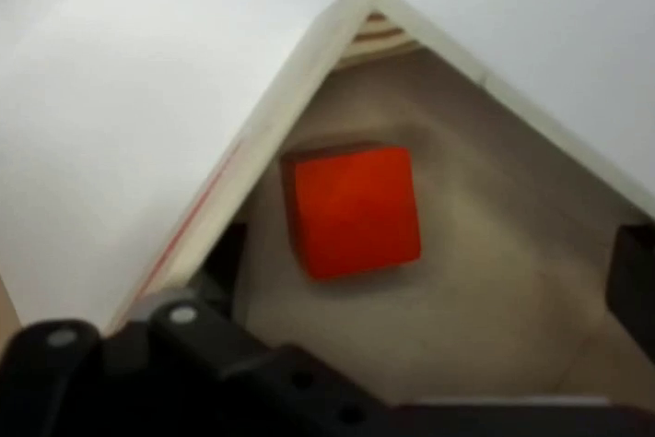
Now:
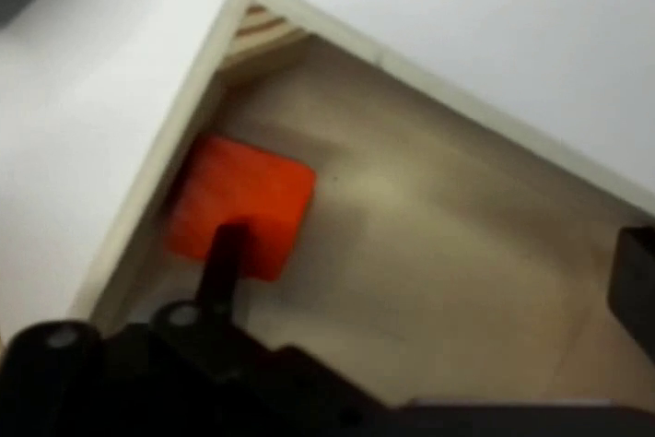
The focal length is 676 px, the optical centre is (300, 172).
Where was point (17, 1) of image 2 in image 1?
out of view
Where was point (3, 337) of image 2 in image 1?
[2, 279]
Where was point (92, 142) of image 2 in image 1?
[68, 70]
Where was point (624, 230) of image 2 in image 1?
on the gripper
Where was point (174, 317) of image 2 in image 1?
on the gripper
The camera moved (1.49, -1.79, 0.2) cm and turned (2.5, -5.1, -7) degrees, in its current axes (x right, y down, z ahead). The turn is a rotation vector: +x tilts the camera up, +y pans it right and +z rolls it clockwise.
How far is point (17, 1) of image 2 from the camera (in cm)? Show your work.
Same point in image 1: out of view, so can't triangulate
Estimated depth: about 18.6 cm
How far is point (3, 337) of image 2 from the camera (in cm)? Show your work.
Same point in image 1: (2, 279)
Lens distortion: small
Without the rotation = (2, 279) rotated by (-2.5, 5.1, 7) degrees = (57, 273)
Disparity in y = 273 - 337 = -64 px
Pixels from centre = 273 - 172 = 101 px
Depth = (focal length * move down - pixels from centre * move ahead) / disparity = (676 * (-1.79) - 101 * 0.2) / (-64) = (-1210.04 - 20.2) / (-64) = -1230.24 / (-64) = 19.2 cm
